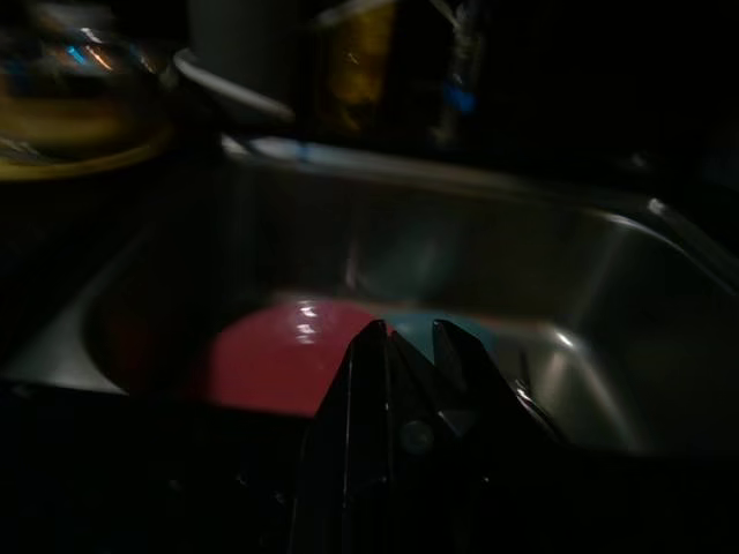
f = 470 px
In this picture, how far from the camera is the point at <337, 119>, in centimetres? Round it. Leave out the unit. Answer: 56
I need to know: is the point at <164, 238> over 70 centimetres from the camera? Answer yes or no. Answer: no
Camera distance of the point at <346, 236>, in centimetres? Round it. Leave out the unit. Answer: 55
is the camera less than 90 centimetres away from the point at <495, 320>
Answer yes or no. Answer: yes
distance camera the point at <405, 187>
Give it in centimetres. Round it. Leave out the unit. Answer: 52
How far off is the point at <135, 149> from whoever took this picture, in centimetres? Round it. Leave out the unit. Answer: 35
